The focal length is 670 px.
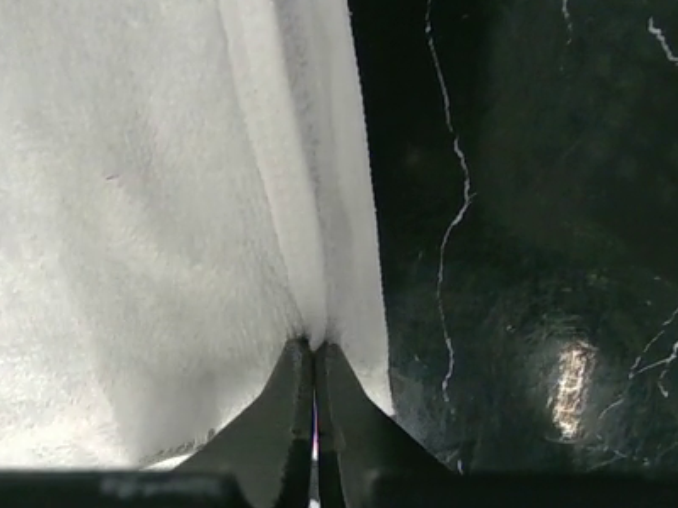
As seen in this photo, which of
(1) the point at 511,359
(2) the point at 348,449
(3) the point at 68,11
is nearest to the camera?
(2) the point at 348,449

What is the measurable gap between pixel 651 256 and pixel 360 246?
0.06m

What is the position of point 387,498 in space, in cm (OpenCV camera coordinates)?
(0.2, 1.2, 3.3)

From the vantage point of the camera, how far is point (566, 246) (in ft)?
0.47

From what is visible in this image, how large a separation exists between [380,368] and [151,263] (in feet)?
0.19

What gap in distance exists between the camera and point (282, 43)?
0.382 feet

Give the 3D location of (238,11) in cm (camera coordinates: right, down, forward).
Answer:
(-1.7, -4.1, 11.4)

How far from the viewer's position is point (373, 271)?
14.2 centimetres

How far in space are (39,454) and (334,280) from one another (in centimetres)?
8.8

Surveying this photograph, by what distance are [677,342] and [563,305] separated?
0.104ft

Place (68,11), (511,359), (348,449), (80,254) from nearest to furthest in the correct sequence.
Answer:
(348,449), (68,11), (80,254), (511,359)

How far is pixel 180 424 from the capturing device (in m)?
0.16

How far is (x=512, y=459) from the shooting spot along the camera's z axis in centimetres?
17.6

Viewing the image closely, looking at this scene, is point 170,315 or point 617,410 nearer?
point 170,315

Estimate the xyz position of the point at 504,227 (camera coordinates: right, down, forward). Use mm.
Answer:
(34, -5, 139)

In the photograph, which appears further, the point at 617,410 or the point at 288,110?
the point at 617,410

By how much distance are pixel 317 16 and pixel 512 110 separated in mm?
40

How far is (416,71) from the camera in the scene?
12.1 centimetres

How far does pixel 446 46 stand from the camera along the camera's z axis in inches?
4.69

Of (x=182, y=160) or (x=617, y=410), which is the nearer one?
(x=182, y=160)

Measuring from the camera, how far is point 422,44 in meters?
0.12

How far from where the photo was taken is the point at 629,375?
0.531ft

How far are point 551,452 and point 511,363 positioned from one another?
0.04 meters
